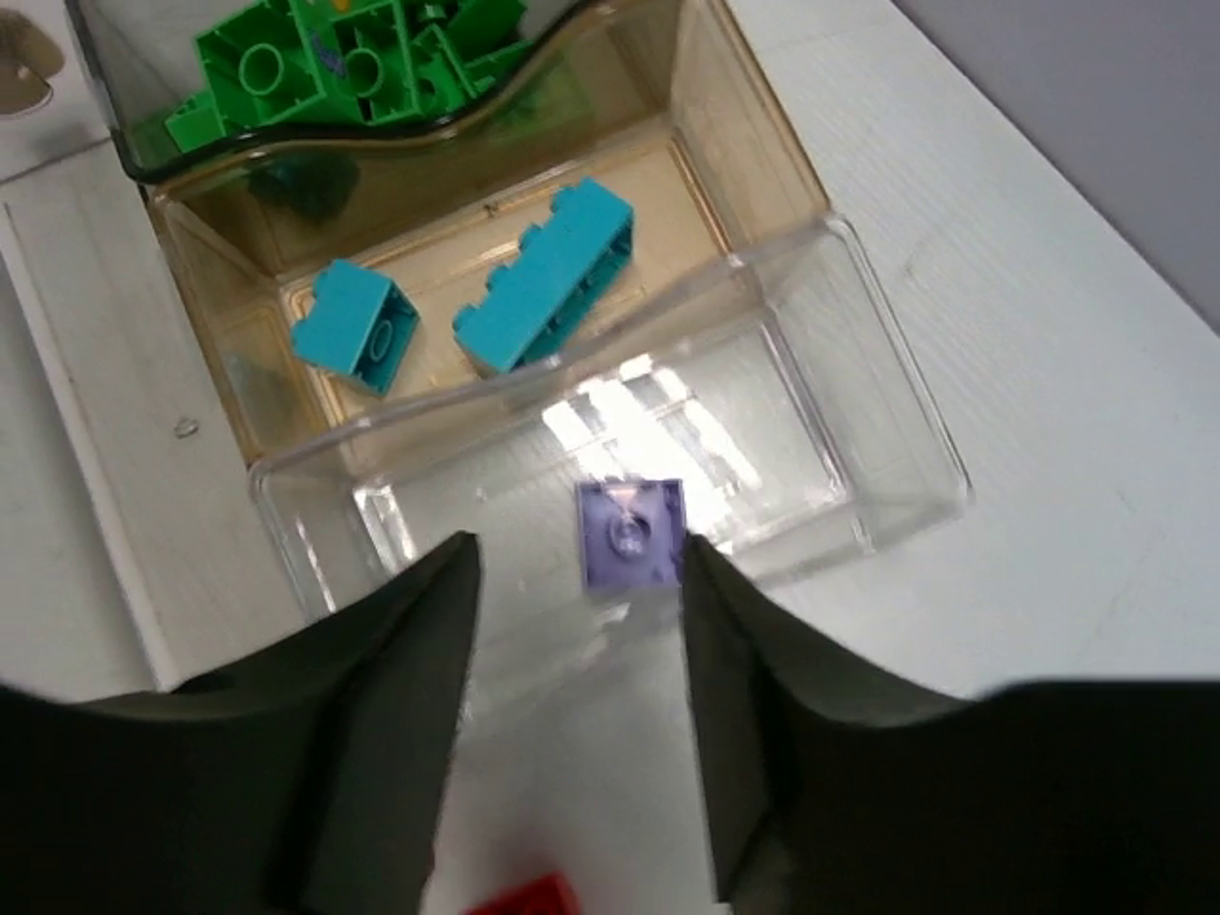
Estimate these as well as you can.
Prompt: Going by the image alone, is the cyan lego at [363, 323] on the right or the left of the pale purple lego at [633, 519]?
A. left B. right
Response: A

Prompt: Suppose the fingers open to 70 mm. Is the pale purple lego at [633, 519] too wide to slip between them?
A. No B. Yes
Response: A

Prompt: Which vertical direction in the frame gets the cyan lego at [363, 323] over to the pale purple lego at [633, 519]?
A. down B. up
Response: A

